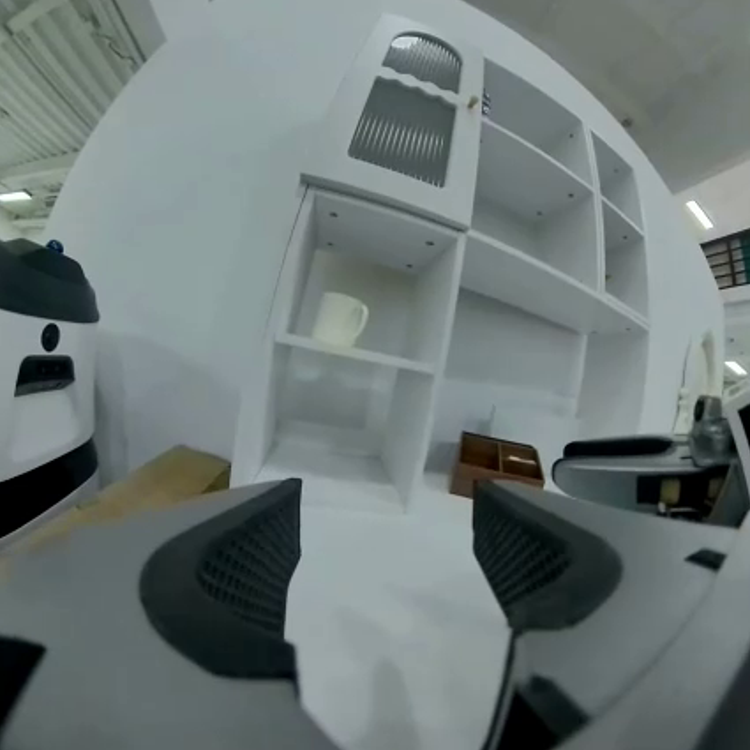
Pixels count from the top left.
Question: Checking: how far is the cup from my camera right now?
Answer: 454 mm.

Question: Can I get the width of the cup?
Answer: 81 mm.

